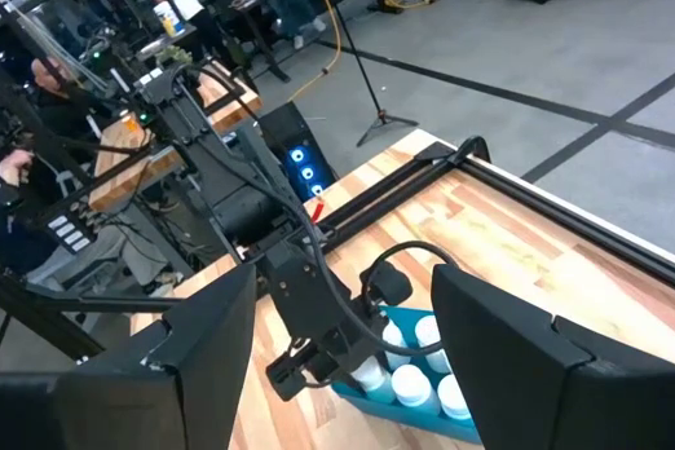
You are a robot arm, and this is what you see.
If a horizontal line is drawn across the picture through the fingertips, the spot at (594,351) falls below it.
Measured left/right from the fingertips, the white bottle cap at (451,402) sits 128 millimetres right.
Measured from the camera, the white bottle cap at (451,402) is 420 millimetres away.
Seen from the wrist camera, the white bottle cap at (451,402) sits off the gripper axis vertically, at 268 millimetres down.
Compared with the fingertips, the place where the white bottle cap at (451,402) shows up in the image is lower.
